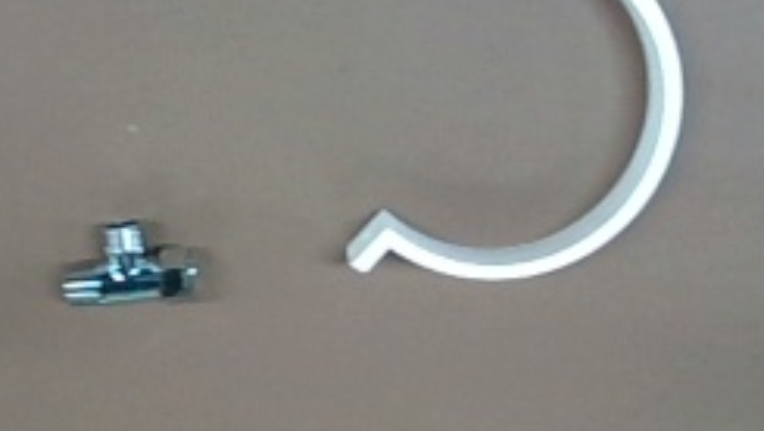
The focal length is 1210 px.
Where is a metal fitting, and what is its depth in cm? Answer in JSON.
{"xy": [132, 273], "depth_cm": 55.5}
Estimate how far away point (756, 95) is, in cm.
55.2
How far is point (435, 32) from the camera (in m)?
0.549
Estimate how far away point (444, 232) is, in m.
0.565
